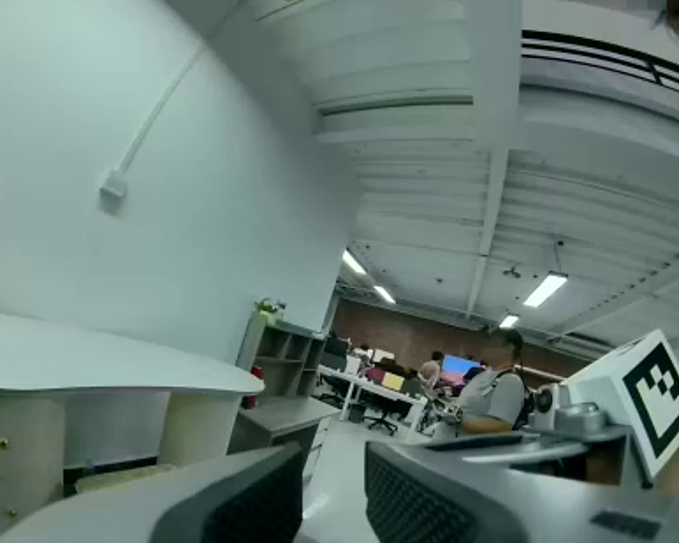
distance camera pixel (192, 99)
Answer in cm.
approx. 108.4 cm
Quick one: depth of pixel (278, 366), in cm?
approx. 185.4 cm
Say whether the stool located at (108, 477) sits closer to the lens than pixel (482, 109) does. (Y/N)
Y
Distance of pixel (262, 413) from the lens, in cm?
approx. 150.5 cm
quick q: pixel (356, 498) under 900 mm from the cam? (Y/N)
N
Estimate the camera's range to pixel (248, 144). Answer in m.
approx. 1.435 m
